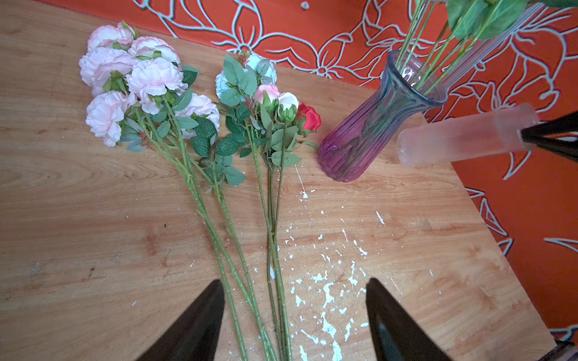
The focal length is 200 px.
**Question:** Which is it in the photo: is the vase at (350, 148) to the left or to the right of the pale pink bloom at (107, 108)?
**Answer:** right

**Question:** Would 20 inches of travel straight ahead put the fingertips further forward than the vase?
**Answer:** yes

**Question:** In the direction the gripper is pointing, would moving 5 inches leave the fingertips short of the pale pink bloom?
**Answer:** yes

